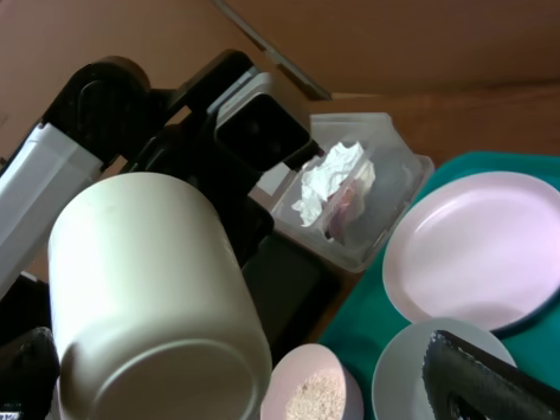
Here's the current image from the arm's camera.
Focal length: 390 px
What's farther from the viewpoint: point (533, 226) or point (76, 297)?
point (533, 226)

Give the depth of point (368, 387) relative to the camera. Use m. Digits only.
0.412

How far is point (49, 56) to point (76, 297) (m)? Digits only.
0.903

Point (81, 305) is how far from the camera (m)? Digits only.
0.101

